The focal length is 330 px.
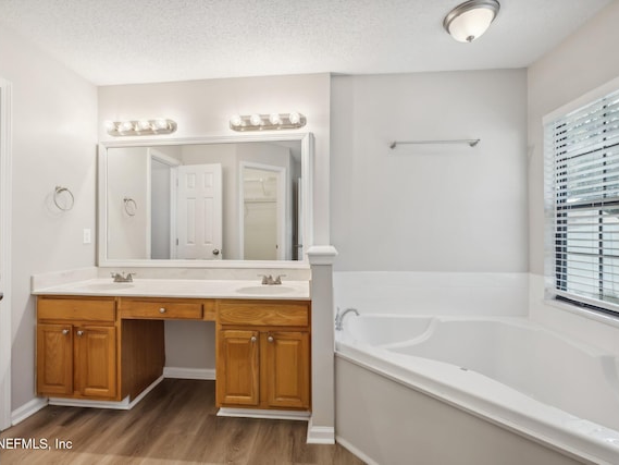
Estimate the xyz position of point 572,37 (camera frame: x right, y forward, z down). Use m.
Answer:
(1.60, 2.07, -1.19)

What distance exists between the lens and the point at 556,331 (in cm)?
216

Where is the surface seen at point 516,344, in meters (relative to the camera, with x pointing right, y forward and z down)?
(1.36, 2.23, 0.74)

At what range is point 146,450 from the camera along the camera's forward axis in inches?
68.8

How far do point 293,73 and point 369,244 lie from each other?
143cm

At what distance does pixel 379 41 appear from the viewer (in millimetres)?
2125

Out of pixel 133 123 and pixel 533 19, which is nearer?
pixel 533 19

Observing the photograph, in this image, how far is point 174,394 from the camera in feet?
7.77

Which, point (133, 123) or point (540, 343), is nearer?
point (540, 343)

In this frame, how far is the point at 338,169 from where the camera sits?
260cm

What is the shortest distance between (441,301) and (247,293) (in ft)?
4.76

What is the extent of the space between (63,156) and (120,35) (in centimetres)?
95

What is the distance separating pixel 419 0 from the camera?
5.75 ft

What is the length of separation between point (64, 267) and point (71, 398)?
89cm

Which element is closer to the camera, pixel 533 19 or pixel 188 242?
pixel 533 19

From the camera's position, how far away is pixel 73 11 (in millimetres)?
1793

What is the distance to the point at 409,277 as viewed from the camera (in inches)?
101

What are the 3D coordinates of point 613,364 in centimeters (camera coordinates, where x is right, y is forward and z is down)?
(149, 168, 65)

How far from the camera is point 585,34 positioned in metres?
1.97

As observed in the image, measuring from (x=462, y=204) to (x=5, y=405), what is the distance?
3.26 metres

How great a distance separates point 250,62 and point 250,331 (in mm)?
1847
